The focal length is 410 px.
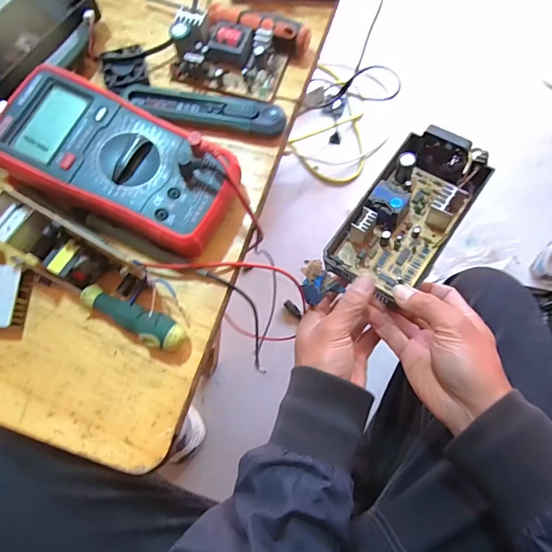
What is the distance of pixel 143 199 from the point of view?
301mm

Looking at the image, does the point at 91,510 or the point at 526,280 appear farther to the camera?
the point at 526,280

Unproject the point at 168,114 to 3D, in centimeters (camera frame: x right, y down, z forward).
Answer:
(-9.4, -14.2, 35.6)

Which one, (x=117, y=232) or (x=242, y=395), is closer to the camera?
(x=117, y=232)

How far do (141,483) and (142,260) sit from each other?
0.620 ft

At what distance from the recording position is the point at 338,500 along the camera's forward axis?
31.2 cm

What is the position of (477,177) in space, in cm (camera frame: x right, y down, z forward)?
(21.6, -10.5, 43.3)

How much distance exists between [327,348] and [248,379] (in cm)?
51.3

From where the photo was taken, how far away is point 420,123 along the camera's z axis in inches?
38.16

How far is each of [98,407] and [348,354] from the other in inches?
8.21

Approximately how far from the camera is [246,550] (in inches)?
11.09

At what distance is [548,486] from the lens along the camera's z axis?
28.3 centimetres

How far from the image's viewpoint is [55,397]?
30.3 centimetres

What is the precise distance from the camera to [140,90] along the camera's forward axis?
1.196 feet

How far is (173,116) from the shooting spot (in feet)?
1.165

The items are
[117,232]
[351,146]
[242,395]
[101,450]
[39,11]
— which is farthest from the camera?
[351,146]

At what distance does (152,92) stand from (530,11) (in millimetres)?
1139

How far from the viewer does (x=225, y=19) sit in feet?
1.210

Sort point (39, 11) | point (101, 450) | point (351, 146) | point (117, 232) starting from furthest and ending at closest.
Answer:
point (351, 146) → point (39, 11) → point (117, 232) → point (101, 450)

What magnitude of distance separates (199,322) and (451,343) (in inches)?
8.11

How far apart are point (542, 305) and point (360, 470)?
532 mm

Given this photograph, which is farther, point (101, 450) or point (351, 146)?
point (351, 146)

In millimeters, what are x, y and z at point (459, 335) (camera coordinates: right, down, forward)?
(150, 49, 333)
